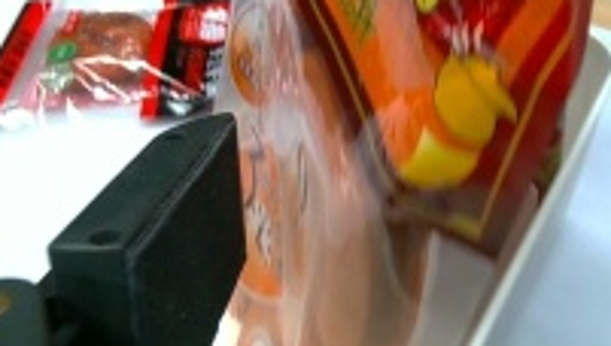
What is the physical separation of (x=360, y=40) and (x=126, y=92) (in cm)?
26.4

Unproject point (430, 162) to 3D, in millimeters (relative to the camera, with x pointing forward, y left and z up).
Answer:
(122, -23, 2)

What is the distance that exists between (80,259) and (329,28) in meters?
0.099

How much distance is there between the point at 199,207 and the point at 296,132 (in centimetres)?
9.3

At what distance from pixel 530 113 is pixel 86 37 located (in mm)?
340

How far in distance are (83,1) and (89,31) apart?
7.7cm

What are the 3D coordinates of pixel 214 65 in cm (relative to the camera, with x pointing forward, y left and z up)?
(38.7, 5.1, 6.2)

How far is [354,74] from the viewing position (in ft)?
0.475

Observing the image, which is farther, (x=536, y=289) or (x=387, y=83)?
(x=536, y=289)

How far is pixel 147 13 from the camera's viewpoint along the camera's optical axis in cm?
42.3

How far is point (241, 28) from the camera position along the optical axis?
221mm

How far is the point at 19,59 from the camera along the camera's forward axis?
1.321 feet

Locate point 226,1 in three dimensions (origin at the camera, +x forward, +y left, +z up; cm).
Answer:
(43.5, 5.0, 11.2)

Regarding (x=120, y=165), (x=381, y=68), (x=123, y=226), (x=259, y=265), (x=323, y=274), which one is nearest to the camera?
(x=123, y=226)

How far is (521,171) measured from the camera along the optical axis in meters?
0.117

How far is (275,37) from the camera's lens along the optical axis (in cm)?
18.8

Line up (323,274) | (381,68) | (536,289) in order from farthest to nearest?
(536,289) > (323,274) > (381,68)

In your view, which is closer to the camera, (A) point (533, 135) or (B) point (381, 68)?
(A) point (533, 135)

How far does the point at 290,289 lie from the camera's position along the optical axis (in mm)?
182

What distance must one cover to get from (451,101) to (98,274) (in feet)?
0.227

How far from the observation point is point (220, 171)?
92 mm

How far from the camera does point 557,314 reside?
27.6cm
